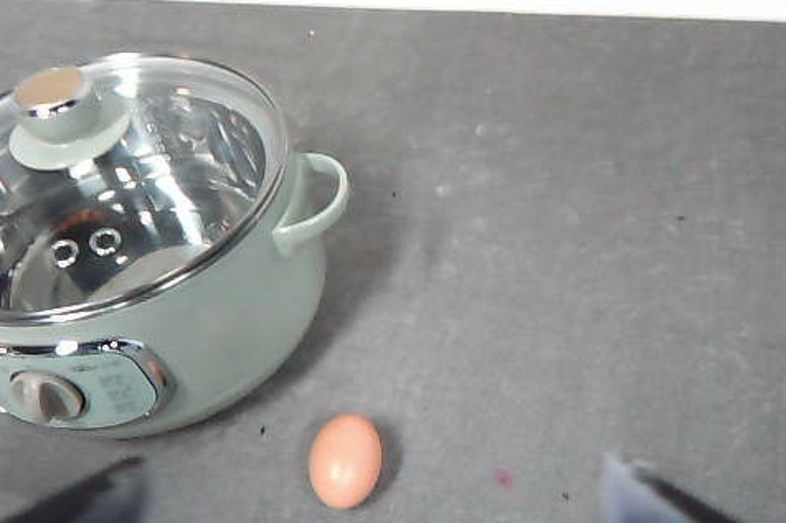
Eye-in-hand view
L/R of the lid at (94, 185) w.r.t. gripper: left
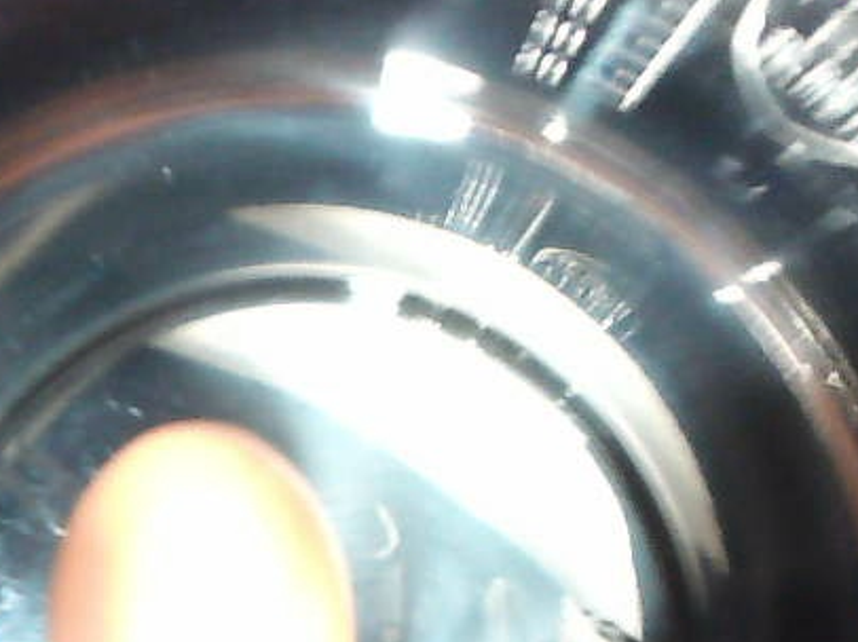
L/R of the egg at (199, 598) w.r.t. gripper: left
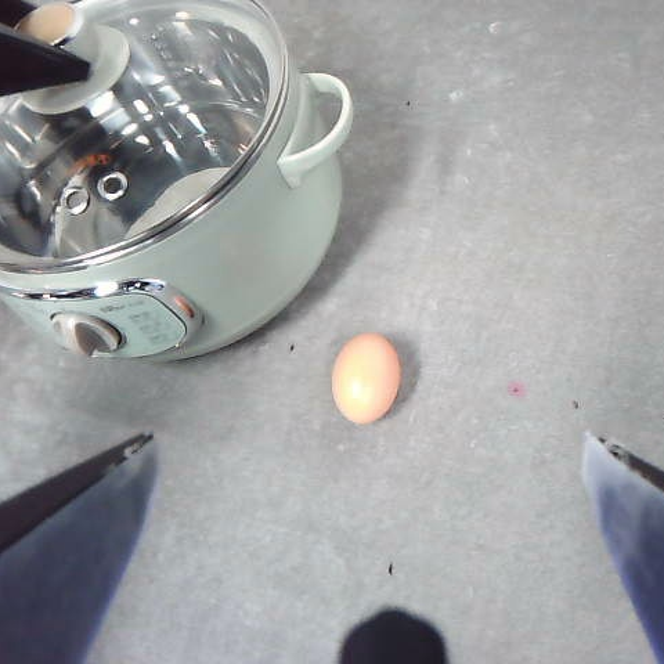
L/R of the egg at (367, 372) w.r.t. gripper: left
